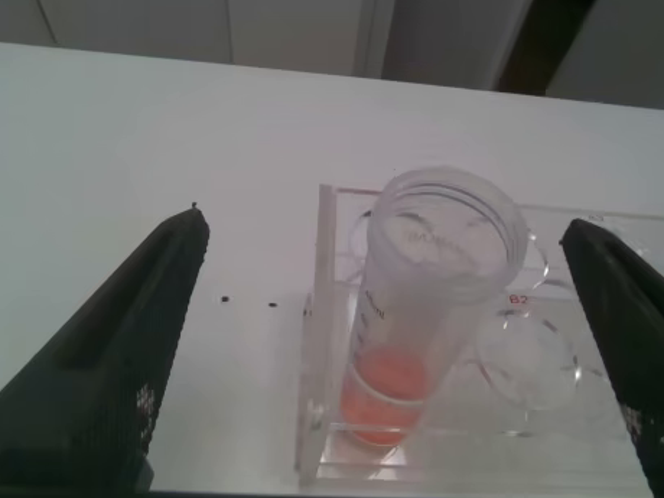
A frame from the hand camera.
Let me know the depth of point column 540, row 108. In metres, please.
0.304 metres.

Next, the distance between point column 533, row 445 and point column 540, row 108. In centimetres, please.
Estimated: 22.0 centimetres.

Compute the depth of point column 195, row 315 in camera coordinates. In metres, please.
Roughly 0.197 metres.

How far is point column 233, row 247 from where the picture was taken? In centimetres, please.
21.8 centimetres, roughly.

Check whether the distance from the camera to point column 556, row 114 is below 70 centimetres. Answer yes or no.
Yes.

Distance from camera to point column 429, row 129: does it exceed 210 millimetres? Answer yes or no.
Yes.

